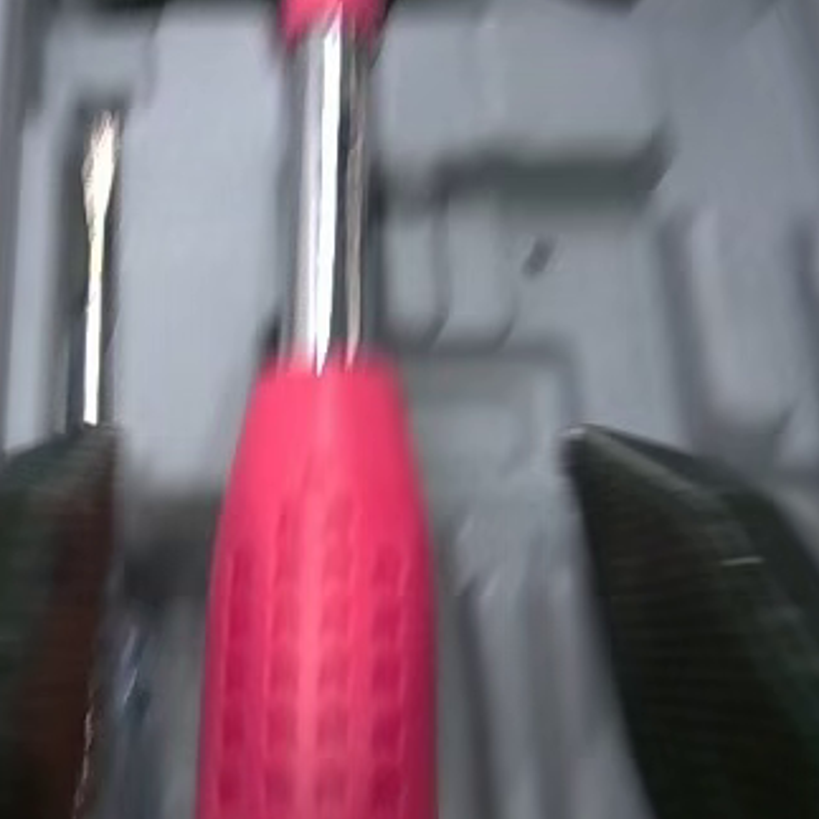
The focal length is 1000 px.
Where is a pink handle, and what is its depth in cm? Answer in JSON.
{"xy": [318, 810], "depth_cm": 9.2}
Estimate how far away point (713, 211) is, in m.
0.116
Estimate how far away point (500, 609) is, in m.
0.103
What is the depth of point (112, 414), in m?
0.113
